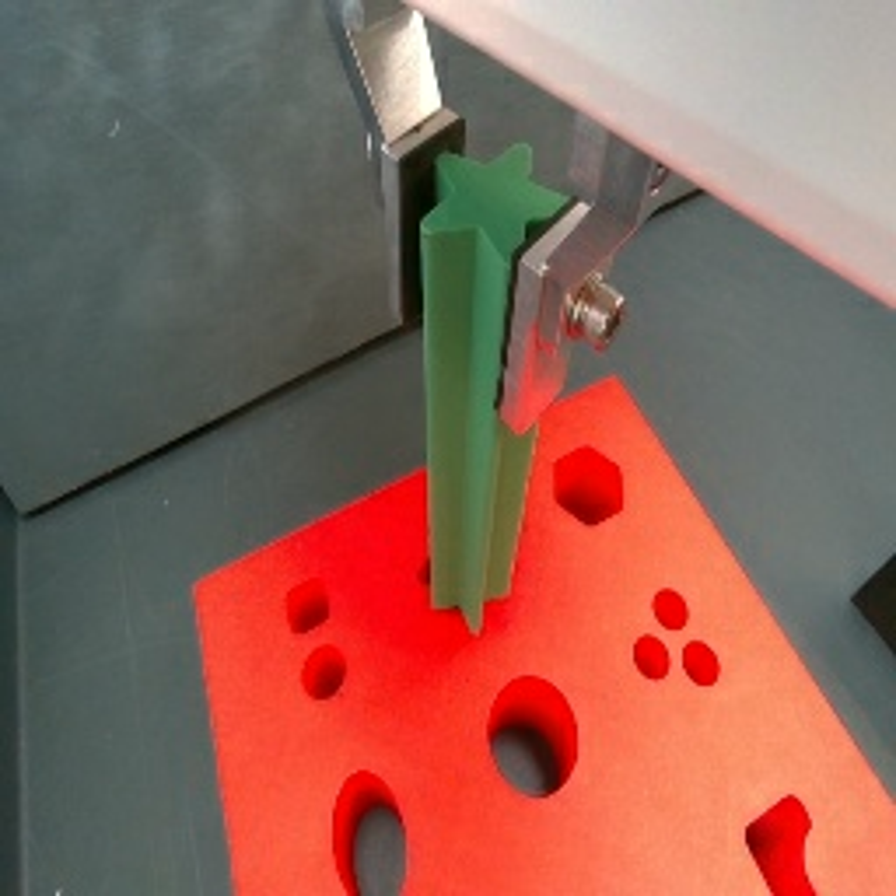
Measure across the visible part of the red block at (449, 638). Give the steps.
Actual size: about 25.0 cm
Edges: (204, 638), (782, 638)
Size in the image = 782 - 204 = 578 px
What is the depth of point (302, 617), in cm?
26.1
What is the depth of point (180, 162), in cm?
32.9
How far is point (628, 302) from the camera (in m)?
0.40
